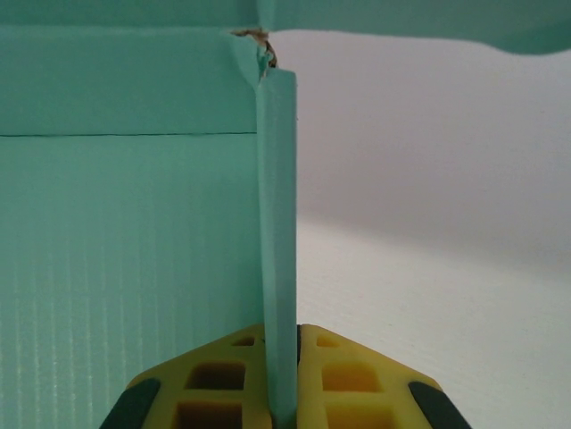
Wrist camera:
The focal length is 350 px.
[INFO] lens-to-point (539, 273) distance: 201 millimeters
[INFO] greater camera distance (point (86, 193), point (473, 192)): point (473, 192)
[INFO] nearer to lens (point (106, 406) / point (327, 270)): point (106, 406)
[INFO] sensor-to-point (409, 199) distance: 238 millimeters
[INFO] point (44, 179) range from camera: 122 millimeters
